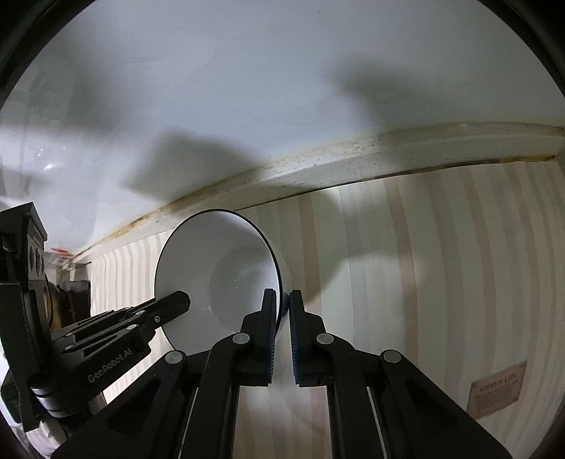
How far back from the lens is the spot at pixel (281, 49)? [mm] Number only.
61

Given the spot at pixel (170, 87) and the spot at pixel (415, 267), return the one farther from the camera.
spot at pixel (415, 267)

How far are the spot at pixel (165, 323) and the spot at pixel (170, 87) from each other? [mm] Number only.
153

Compare the depth of the spot at pixel (165, 323) and the spot at pixel (127, 135). Which is farther?
spot at pixel (165, 323)

How much distance separates the camera from the spot at pixel (443, 142)? [mm] Number only.
108

